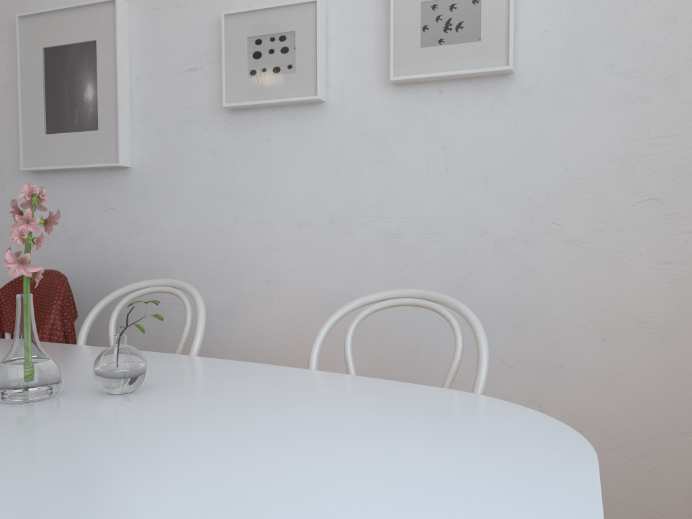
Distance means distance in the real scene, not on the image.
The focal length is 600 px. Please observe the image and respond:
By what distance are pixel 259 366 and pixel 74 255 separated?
116cm

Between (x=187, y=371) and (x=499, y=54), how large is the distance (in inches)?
41.1

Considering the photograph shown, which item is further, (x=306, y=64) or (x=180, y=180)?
(x=180, y=180)

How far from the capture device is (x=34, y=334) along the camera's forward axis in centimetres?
97

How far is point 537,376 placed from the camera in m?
1.52

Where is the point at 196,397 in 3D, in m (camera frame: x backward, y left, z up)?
(-0.97, 0.24, -0.21)

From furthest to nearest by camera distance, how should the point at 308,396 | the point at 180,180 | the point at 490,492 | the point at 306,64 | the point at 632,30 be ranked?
the point at 180,180 → the point at 306,64 → the point at 632,30 → the point at 308,396 → the point at 490,492

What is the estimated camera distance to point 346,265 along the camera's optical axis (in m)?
1.69

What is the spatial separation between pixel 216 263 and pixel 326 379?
87 cm

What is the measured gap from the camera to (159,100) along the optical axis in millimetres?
1890

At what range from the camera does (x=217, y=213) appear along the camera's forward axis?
184cm

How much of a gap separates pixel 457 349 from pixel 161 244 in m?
1.12

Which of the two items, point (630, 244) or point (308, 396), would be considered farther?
point (630, 244)

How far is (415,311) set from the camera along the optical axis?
5.34 ft

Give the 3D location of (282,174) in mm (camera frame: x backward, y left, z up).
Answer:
(-1750, 187, 278)

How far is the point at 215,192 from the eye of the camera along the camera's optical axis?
1.83m

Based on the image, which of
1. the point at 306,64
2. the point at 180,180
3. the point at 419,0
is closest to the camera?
the point at 419,0

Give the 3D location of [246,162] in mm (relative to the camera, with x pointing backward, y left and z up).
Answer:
(-1791, 298, 321)

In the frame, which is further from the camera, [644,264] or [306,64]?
[306,64]

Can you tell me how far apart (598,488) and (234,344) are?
53.5 inches

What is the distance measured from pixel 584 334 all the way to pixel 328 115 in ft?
2.95

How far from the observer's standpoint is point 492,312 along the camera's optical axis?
1554 millimetres

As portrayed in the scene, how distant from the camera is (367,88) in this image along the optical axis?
64.7 inches
